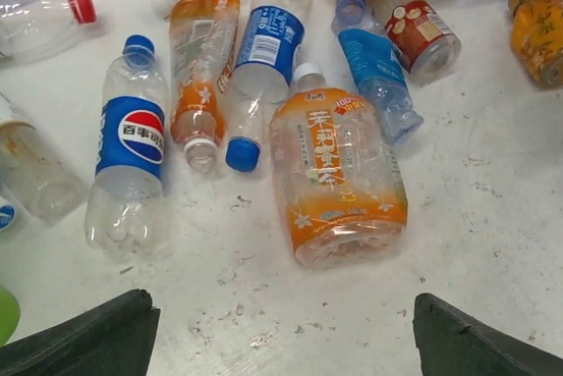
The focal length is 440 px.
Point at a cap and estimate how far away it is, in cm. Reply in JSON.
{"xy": [243, 150], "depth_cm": 40.0}
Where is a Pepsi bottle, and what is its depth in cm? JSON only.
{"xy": [126, 196], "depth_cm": 37.4}
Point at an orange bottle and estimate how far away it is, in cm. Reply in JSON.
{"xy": [555, 46], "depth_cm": 44.1}
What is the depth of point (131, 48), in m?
0.442
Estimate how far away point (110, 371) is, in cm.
11.4
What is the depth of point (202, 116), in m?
0.399
